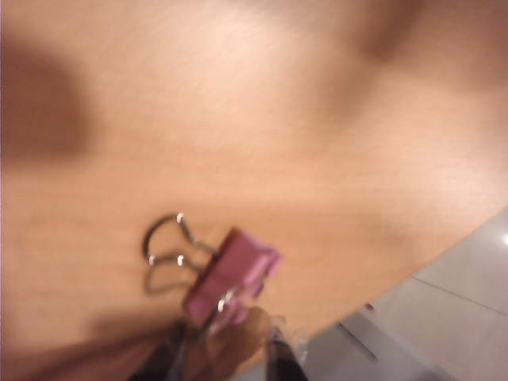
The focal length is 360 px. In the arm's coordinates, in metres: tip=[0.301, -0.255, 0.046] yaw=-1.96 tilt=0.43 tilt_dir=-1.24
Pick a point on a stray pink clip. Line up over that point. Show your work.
Stray pink clip: pixel (232, 274)
Going straight down, the gripper lands at: (217, 314)
Offset right in the picture ≈ 0.004 m
Offset up in the picture ≈ 0.014 m
Picture right, in the arm's axes = (cos(yaw), sin(yaw)) = (cos(-1.96), sin(-1.96)) = (-0.379, -0.925)
Picture up, in the arm's axes = (-sin(yaw), cos(yaw)) = (0.925, -0.379)
Move = offset right × picture right + offset up × picture up = 0.004 × (-0.379, -0.925) + 0.014 × (0.925, -0.379) = (0.011, -0.009) m
Goal = tip + move = (0.301, -0.255) + (0.011, -0.009) = (0.312, -0.264) m
Length of the move = √(0.011² + (-0.009)²) = 0.014 m
Lined up before moving (within 0.02 m)? 0.014 < 0.02, so yes
